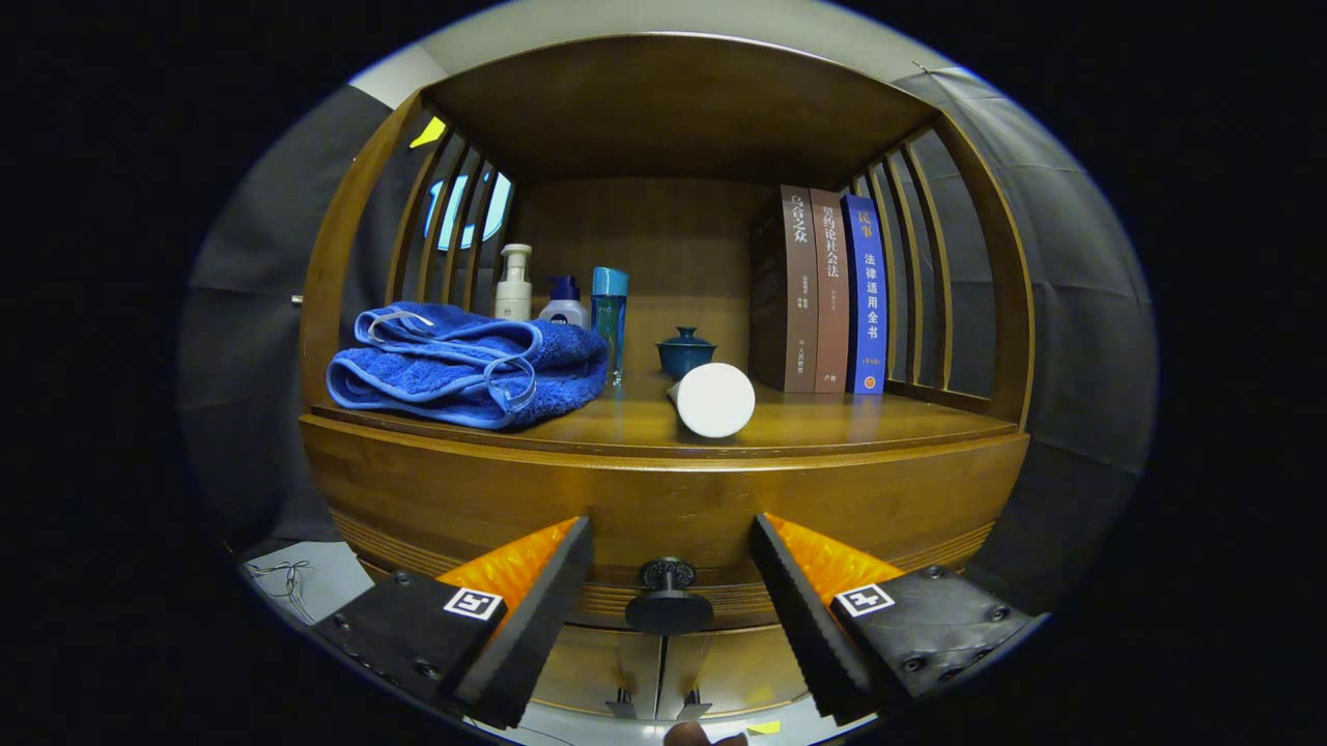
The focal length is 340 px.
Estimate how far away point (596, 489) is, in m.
0.133
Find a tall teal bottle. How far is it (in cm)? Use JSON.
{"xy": [610, 315], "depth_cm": 35.1}
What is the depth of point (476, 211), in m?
0.346
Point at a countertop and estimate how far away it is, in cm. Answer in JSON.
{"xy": [829, 421], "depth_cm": 20.2}
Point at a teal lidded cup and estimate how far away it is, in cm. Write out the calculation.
Position in the image: (684, 352)
Edge pixels: (660, 364), (703, 339)
Size in pixels = sqrt((703 - 660)^2 + (364 - 339)^2) = 50 px
Physical size ≈ 5.8 cm
Distance from the camera = focal length * physical size / size in pixels = 340 * 5.8 / 50 = 39.4 cm
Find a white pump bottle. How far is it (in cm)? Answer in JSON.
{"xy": [514, 282], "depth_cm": 34.6}
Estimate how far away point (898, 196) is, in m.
0.274
